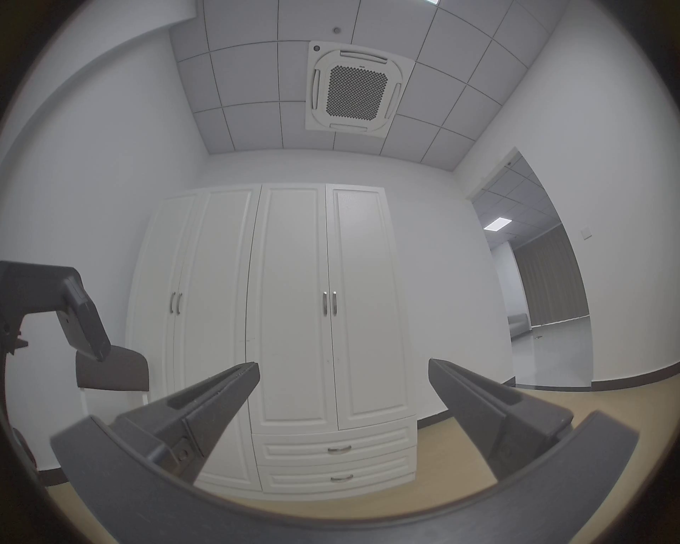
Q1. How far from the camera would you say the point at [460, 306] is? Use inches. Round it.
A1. 62 inches

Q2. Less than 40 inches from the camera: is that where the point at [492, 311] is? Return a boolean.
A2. False

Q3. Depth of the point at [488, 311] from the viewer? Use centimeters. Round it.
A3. 161 centimeters

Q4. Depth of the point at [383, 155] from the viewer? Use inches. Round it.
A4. 83 inches

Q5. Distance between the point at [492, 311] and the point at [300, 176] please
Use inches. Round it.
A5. 100 inches

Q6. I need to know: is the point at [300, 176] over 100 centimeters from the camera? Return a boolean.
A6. True

